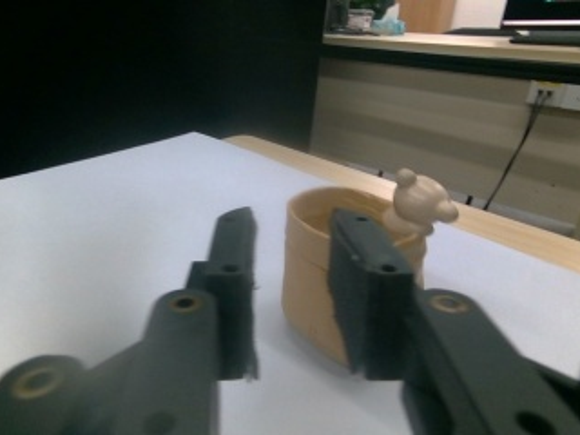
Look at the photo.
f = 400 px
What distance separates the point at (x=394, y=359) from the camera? It's 7.4 cm away.
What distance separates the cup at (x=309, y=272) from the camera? It's 21.3 cm away.
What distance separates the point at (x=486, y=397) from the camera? It's 5.0 cm away.
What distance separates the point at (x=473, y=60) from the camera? It's 100.3 cm away.
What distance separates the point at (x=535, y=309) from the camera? It's 27.7 cm away.
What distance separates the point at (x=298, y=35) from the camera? It's 119.7 cm away.
